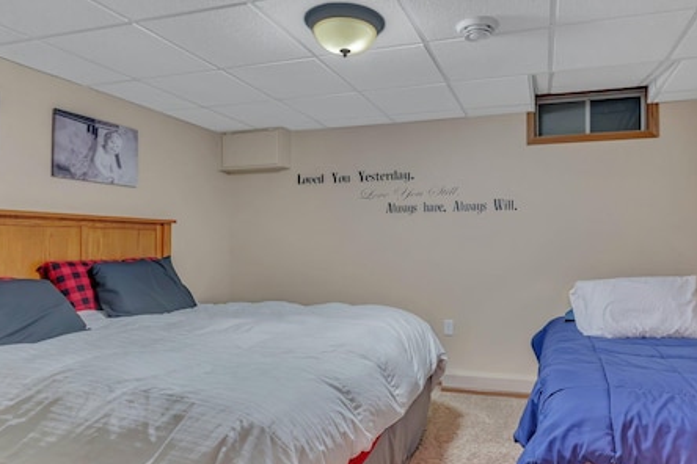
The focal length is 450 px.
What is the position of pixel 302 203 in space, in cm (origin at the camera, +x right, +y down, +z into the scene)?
(-41, -27, 435)

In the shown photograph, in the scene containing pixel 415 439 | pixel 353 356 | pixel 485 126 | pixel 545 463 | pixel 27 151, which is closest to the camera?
pixel 545 463

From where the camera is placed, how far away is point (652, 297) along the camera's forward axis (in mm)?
2618

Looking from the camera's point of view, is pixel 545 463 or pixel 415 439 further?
pixel 415 439

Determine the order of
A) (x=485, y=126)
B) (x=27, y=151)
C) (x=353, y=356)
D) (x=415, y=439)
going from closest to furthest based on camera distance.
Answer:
(x=353, y=356), (x=415, y=439), (x=27, y=151), (x=485, y=126)

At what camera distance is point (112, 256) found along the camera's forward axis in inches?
135

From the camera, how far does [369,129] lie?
13.4ft

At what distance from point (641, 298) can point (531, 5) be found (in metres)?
1.89

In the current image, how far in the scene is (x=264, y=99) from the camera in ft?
11.3

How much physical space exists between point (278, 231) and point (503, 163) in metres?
2.19

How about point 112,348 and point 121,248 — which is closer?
point 112,348

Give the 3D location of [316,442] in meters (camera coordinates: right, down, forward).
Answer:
(-0.09, 0.65, 1.41)

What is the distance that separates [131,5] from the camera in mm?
2182

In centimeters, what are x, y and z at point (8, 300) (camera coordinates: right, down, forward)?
(-162, 33, 240)

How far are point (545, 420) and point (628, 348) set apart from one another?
98 cm

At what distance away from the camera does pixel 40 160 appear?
10.1ft

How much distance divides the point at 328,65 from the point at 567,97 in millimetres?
1907

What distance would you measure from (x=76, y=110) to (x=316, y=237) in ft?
6.65

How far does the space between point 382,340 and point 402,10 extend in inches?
62.7

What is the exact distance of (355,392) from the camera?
1.73 meters

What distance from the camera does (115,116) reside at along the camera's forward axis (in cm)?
353

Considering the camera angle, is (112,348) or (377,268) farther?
(377,268)

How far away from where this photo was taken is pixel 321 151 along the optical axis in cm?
426
